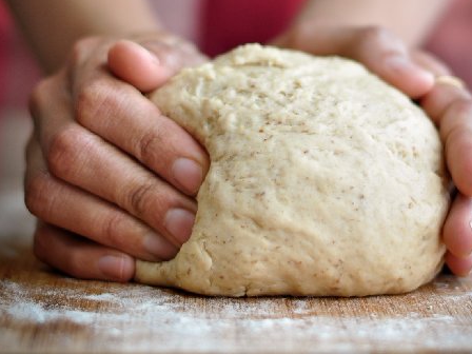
Question: What's the range from the camera to the ball of dough near (305,179)?
A: 68.1in
B: 25.2in
C: 111.9in
D: 41.4in
Answer: B

Question: Compute the depth of the spot at (40,162) in camera coordinates.
A: 27.3in
B: 14.2in
Answer: A

Question: what is distance of the spot at (359,148) to the camera
A: 25.8in
B: 14.9in
Answer: A

Question: Give the depth of the spot at (204,179) relative to the camera.
A: 12.4in
B: 25.8in
Answer: B

Question: How far does the spot at (359,148) sit from the ball of dough near (305,179)?
A: 1.4in
B: 2.4in
Answer: A

Question: distance from the spot at (204,179) to the spot at (306,214)?
A: 3.7in
B: 2.3in
C: 5.9in
D: 1.4in
Answer: B

Question: What's the distance to the spot at (306,214) from the camera position?
A: 50.2in
B: 25.0in
C: 12.5in
Answer: B

